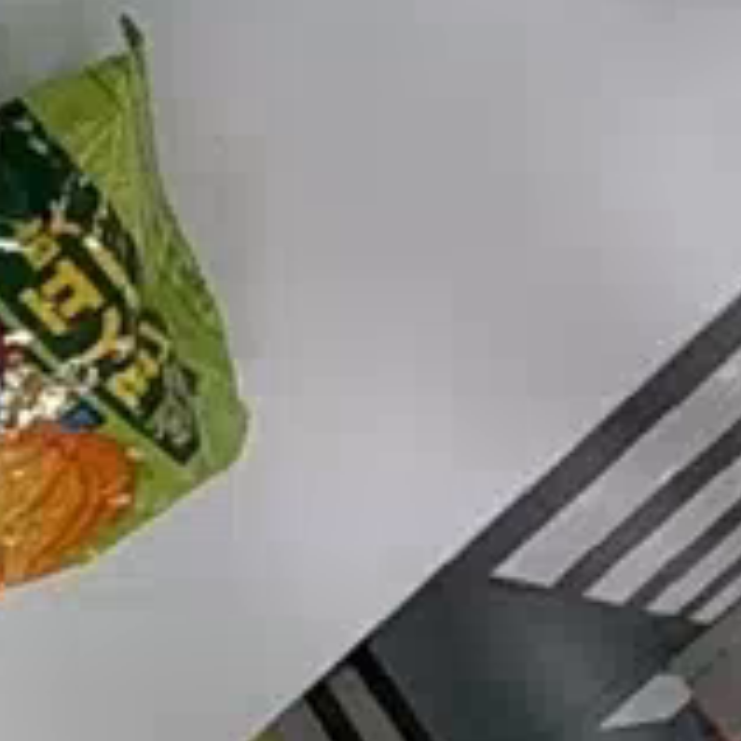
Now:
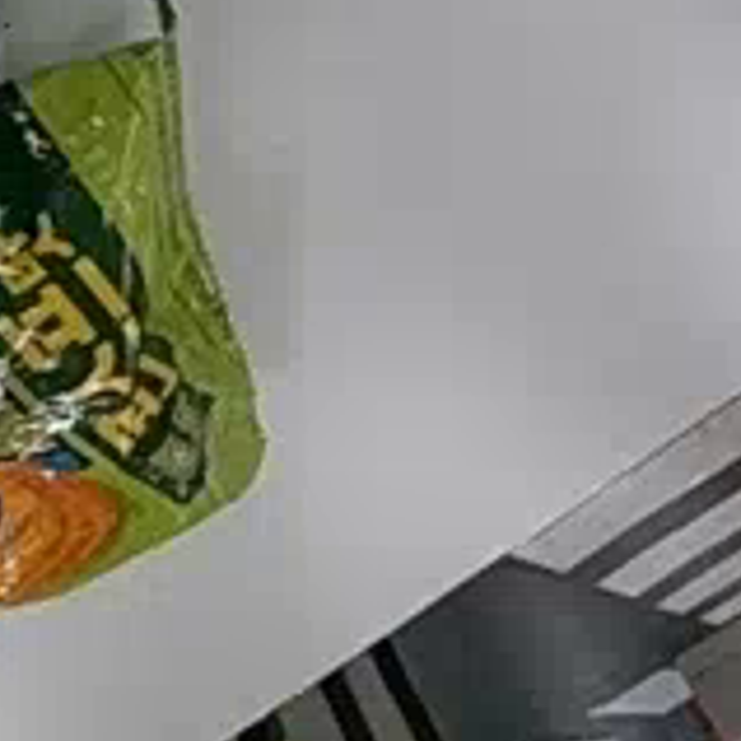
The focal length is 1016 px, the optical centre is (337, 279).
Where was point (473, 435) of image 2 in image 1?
[434, 410]
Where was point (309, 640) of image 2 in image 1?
[303, 642]
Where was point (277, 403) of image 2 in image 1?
[251, 386]
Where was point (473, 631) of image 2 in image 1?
[467, 658]
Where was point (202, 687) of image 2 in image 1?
[214, 688]
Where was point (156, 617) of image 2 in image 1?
[166, 615]
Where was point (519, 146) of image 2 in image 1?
[439, 134]
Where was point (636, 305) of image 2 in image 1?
[562, 272]
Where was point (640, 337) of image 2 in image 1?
[572, 303]
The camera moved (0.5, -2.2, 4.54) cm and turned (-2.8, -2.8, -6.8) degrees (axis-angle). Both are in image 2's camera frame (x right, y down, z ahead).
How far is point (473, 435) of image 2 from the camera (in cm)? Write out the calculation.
Match in image 1: (434, 410)
Lens distortion: small
With the camera's turn undone = (434, 410) rotated by (2.8, 2.8, 6.8) degrees = (470, 374)
Parallax in y = 374 - 435 = -61 px
Pixels from centre = 374 - 279 = 95 px
Depth = (focal length × move down - pixels from centre × move ahead) / parallax = (1016 × (-2.2) - 95 × 4.54) / (-61) = (-2235.2 - 431.3) / (-61) = -2666.5 / (-61) = 43.7 cm
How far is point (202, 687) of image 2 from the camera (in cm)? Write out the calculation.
Match in image 1: (214, 688)
Lens distortion: small
With the camera's turn undone = (214, 688) rotated by (2.8, 2.8, 6.8) degrees = (222, 615)
Parallax in y = 615 - 687 = -72 px
Pixels from centre = 615 - 279 = 336 px
Depth = (focal length × move down - pixels from centre × move ahead) / parallax = (1016 × (-2.2) - 336 × 4.54) / (-72) = (-2235.2 - 1525.44) / (-72) = -3760.64 / (-72) = 52.2 cm
